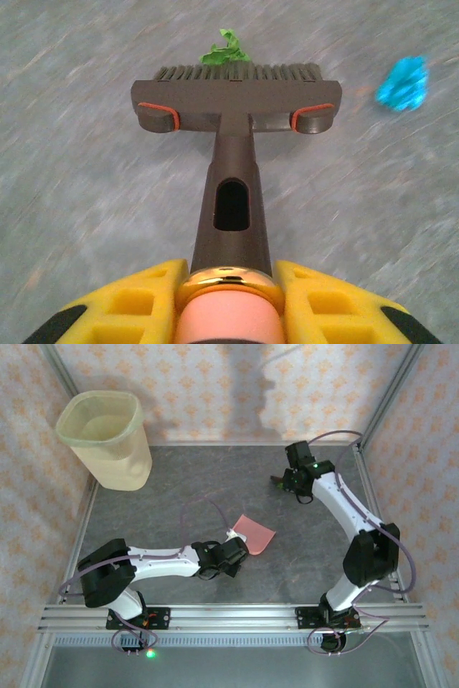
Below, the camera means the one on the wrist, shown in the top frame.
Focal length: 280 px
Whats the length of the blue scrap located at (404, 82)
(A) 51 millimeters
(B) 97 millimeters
A
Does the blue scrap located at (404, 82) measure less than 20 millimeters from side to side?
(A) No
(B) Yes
A
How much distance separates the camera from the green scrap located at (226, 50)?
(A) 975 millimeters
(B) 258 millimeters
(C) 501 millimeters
B
